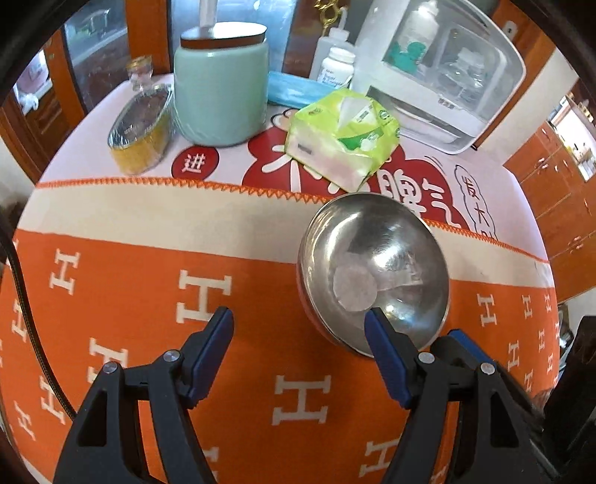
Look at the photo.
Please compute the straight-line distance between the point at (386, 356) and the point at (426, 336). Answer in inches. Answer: 3
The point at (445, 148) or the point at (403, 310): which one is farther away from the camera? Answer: point at (445, 148)
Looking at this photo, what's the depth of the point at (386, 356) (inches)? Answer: 3
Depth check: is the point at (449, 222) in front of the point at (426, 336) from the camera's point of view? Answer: No
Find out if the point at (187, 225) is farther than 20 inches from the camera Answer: No
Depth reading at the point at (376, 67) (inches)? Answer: 9
